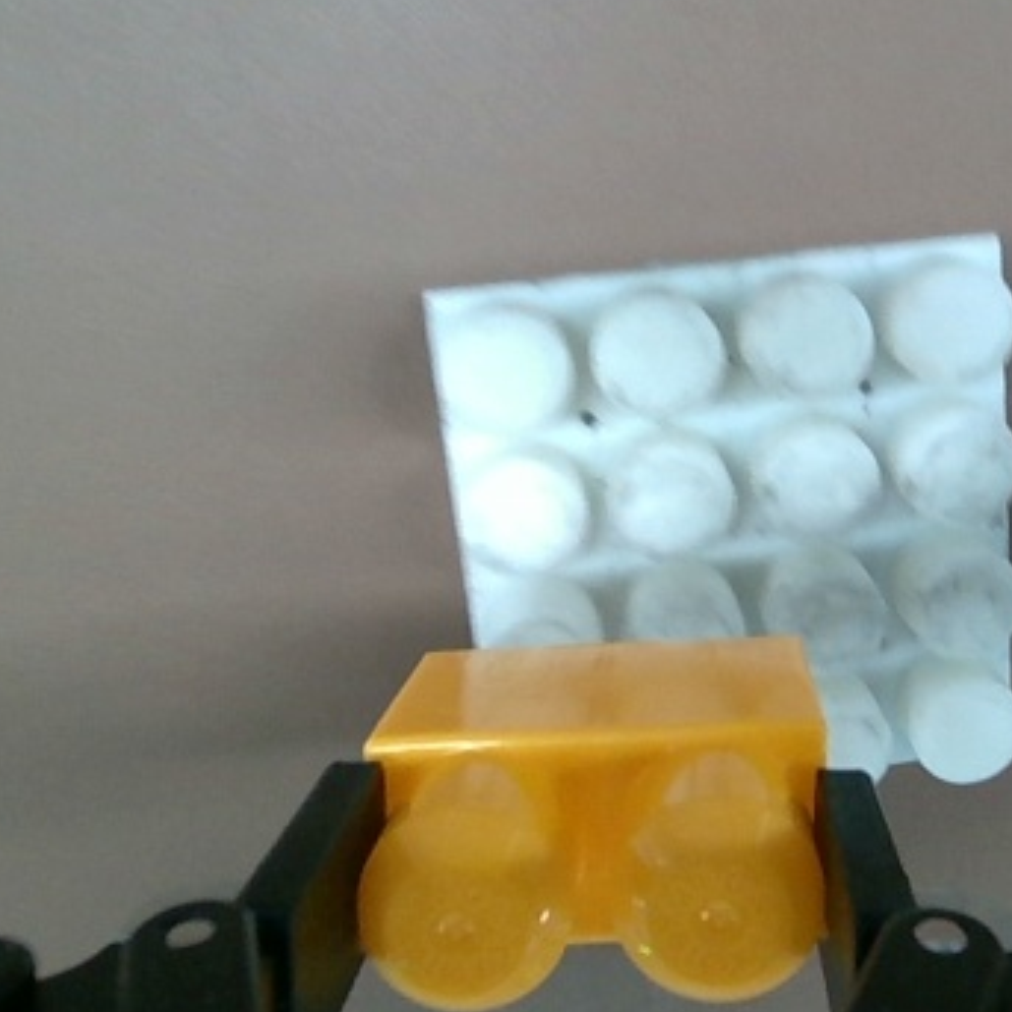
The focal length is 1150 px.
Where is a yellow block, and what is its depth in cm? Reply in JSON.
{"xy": [597, 792], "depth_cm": 15.4}
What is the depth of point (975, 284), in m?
0.244
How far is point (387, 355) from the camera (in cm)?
25.5
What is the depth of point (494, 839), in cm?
14.0
